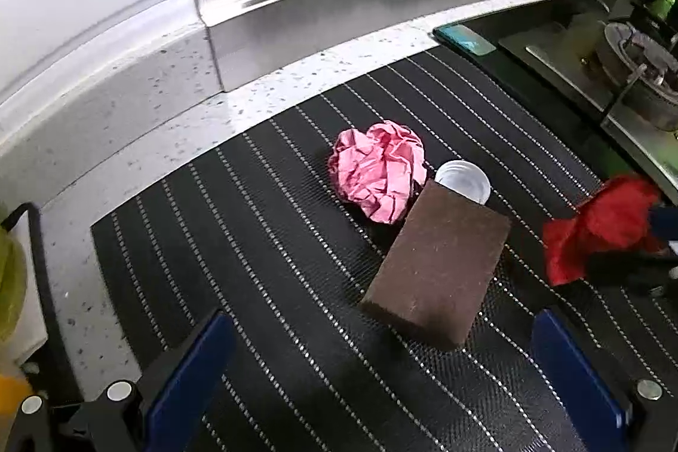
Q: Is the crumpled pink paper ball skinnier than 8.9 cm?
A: yes
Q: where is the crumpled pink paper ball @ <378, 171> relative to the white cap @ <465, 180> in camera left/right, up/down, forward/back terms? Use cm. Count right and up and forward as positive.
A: [-4.8, 0.3, -1.7]
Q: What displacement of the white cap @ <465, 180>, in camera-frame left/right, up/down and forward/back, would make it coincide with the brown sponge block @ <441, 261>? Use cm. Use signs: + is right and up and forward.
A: [-2.0, -4.0, -4.0]
